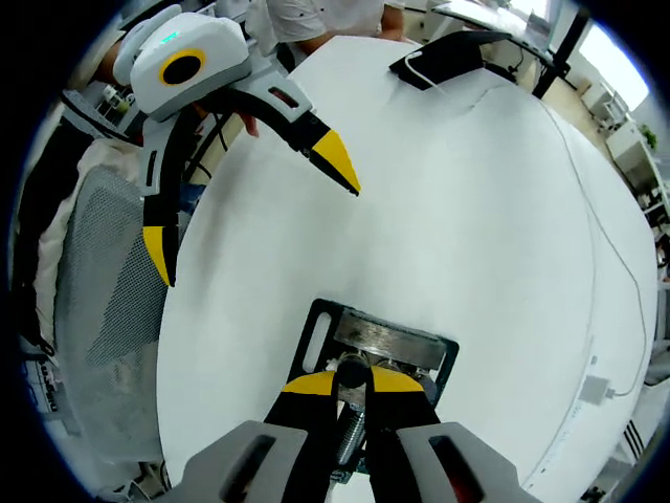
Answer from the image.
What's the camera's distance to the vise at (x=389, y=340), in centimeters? 14.2 centimeters
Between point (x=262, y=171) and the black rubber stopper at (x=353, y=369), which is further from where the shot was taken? point (x=262, y=171)
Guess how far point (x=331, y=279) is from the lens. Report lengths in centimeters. 19.5 centimeters
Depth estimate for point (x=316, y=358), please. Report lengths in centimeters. 18.2 centimeters
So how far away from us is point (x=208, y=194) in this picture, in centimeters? 22.2 centimeters
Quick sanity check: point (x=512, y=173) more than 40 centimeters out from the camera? no
